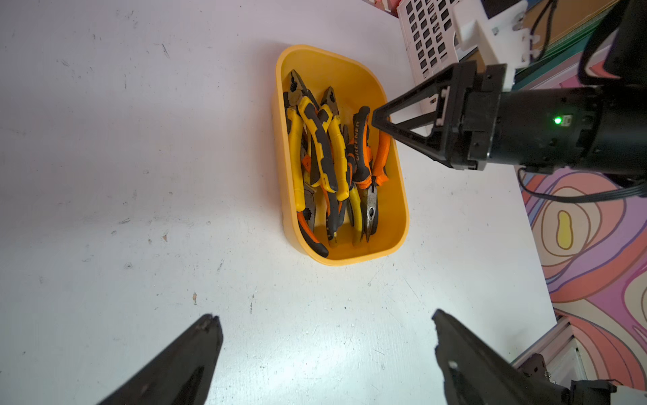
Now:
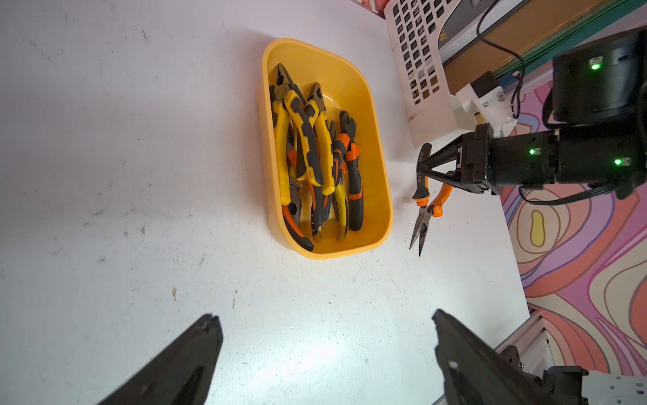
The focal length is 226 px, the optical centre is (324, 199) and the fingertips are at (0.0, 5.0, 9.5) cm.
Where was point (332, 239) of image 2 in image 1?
[348, 244]
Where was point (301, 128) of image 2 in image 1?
[315, 134]
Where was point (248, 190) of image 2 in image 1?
[264, 196]
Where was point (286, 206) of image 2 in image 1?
[301, 212]
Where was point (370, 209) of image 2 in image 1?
[385, 214]
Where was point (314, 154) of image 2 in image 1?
[328, 160]
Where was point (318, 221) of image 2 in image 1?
[333, 226]
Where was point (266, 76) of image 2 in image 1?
[280, 83]
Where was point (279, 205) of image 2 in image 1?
[294, 211]
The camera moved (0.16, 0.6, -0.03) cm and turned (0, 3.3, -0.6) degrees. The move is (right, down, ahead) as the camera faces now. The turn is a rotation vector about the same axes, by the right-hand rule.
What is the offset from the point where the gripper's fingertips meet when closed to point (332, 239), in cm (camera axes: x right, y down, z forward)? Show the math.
In image 1: (348, 244)
Lens distortion: small
Corrected for the turn = (348, 244) rotated by (0, -3.3, 0.6) degrees = (334, 244)
Disparity in y = 244 - 239 = 5 px, too small to triangulate
Estimated depth ≈ 30.8 cm
Right of the camera ≈ 1.1 cm
Down from the camera ≈ 5.2 cm
Offset = (right, down, depth) - fingertips = (1.1, 5.2, 30.8) - (0.0, 5.0, 9.5) = (1.1, 0.2, 21.3) cm
Between the fingers? no
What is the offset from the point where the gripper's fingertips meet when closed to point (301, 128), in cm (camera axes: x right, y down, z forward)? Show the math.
In image 1: (315, 134)
Lens distortion: small
Corrected for the turn = (315, 134) rotated by (0, -3.3, 0.6) degrees = (303, 134)
Disparity in y = 134 - 128 = 6 px, too small to triangulate
Estimated depth ≈ 23.9 cm
Right of the camera ≈ -2.4 cm
Down from the camera ≈ -7.0 cm
Offset = (right, down, depth) - fingertips = (-2.4, -7.0, 23.9) - (0.0, 5.0, 9.5) = (-2.4, -12.0, 14.4) cm
Between the fingers? no
